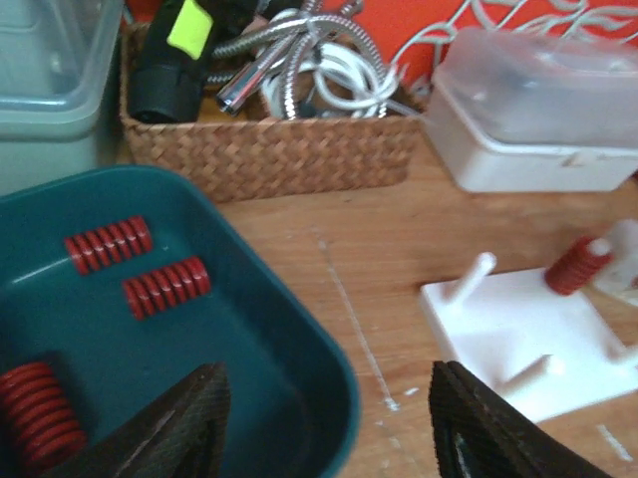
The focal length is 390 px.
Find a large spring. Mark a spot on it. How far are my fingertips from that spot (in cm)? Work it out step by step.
Where the fingertips would meet: pixel (328, 380), depth ≈ 9.5 cm
Large spring: pixel (588, 256), depth ≈ 31.8 cm
Ahead = object depth − fingertip depth = 31.8 − 9.5 = 22.3 cm
Right of the fingertips ≈ 21.7 cm
Down from the fingertips ≈ -2.3 cm
Distance = √(ahead² + right² + down²) = √(22.3² + 21.7² + (-2.3)²) = 31.2 cm
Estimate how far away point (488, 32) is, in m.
0.42
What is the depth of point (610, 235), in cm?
39.0
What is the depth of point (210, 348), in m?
0.27
